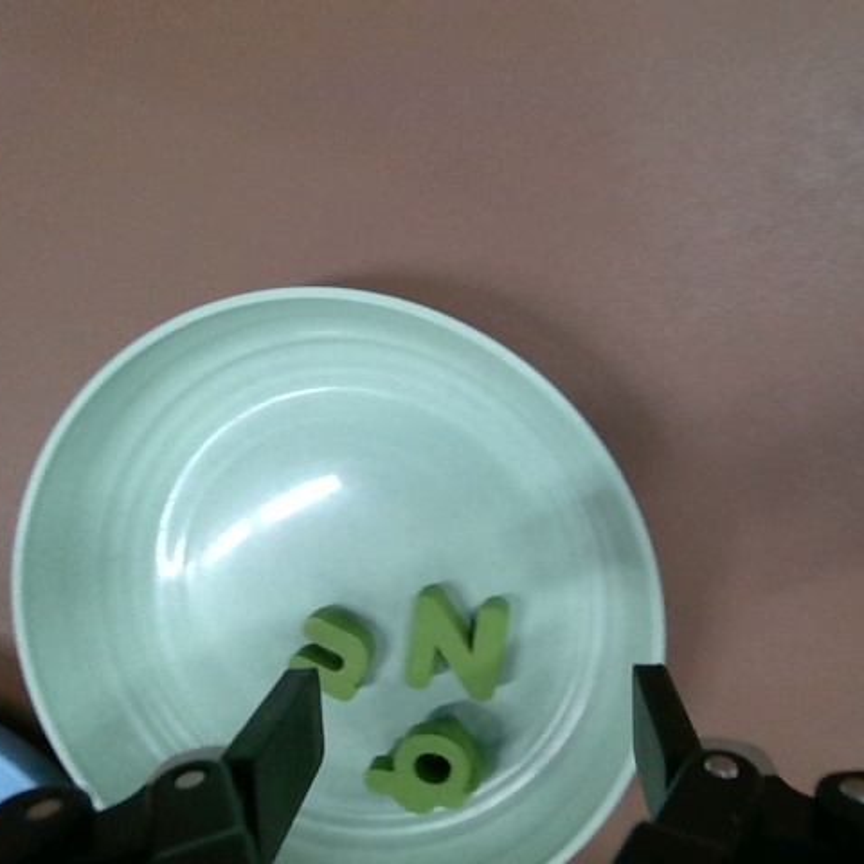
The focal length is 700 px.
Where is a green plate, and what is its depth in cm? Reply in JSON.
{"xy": [215, 434], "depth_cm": 22.2}
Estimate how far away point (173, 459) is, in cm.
22.3
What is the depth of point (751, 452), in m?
0.210
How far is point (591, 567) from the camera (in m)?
0.209
